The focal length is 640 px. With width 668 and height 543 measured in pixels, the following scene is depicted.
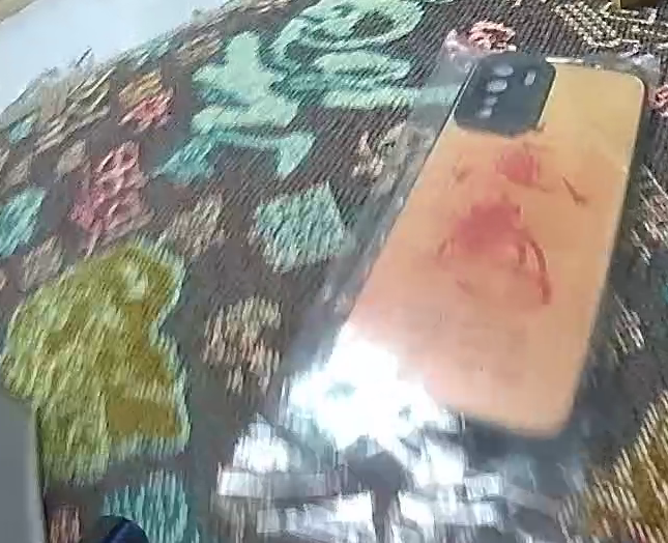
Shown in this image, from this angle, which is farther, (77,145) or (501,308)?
(77,145)

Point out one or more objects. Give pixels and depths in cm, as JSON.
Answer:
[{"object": "bagged orange phone case", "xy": [501, 258], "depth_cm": 18.7}]

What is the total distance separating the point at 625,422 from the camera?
15.9 cm

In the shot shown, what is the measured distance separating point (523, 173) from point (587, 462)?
0.10 meters

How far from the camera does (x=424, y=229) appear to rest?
0.660 ft

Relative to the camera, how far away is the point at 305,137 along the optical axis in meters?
0.26

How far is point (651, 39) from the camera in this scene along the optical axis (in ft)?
0.81

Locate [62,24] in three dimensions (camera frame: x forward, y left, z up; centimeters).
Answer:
(175.9, 85.5, 77.4)

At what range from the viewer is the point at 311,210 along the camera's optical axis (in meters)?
0.24

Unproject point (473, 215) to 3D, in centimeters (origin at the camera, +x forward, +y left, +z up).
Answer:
(20.0, -4.4, 1.8)

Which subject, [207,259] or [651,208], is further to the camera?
[207,259]

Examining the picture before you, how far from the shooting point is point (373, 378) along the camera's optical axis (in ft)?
0.61

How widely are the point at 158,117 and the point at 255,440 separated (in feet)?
0.60

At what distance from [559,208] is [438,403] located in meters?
0.07

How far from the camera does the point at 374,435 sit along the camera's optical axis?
17.6cm

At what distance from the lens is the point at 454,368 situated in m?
0.17

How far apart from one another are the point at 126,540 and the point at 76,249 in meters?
0.19

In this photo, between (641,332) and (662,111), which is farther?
(662,111)
